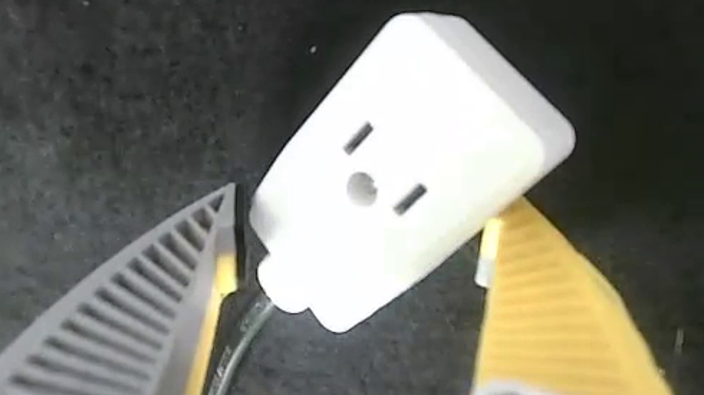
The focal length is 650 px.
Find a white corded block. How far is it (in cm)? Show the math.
Pixel: (433, 134)
Endpoints: (318, 109), (457, 248)
Size in pixels = sqrt((457 - 318)^2 + (248 - 109)^2) = 197 px
Physical size: about 3.1 cm
Distance from the camera = focal length * physical size / size in pixels = 650 * 3.1 / 197 = 10.2 cm
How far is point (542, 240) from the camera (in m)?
0.11
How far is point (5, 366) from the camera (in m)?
0.08
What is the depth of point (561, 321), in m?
0.09
